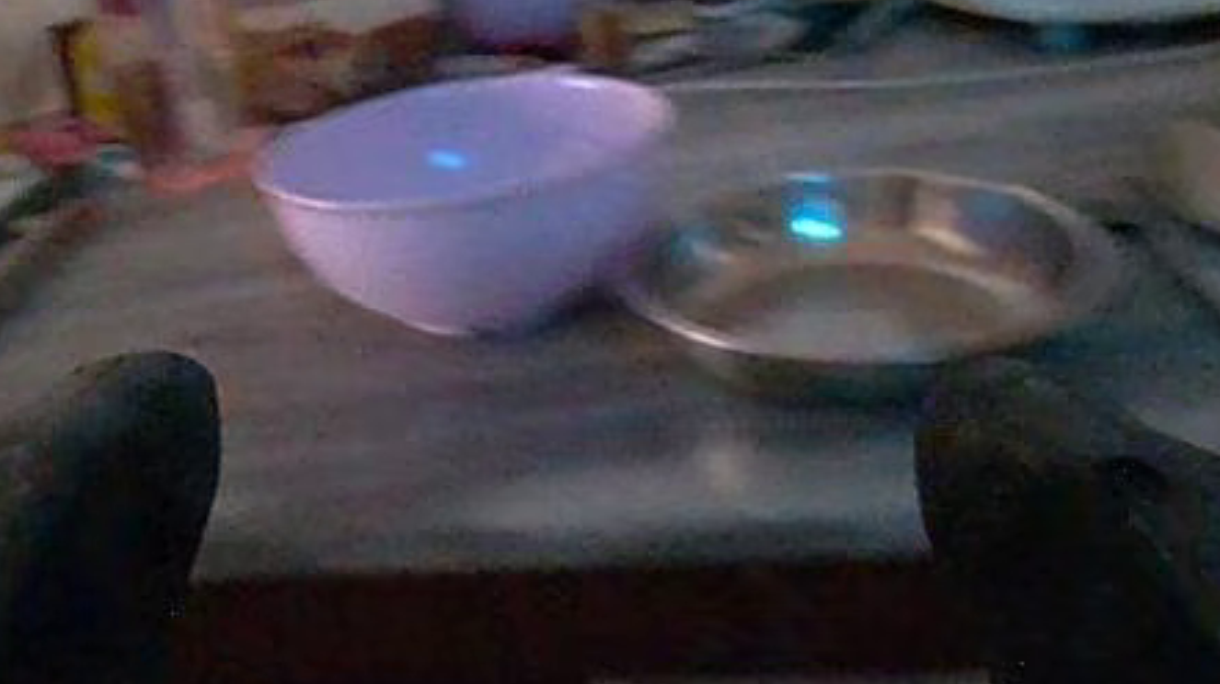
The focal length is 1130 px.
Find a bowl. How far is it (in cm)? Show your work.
Pixel: (454, 208)
Opposite edges: (282, 228), (653, 187)
Size in pixels = sqrt((653 - 282)**2 + (228 - 187)**2) = 373 px
Physical size ~ 12.0 cm
Distance from the camera = focal length * physical size / size in pixels = 1130 * 12.0 / 373 = 36.4 cm
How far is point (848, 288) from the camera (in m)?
0.357
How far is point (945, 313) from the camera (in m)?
0.334
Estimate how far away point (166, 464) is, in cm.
9.0
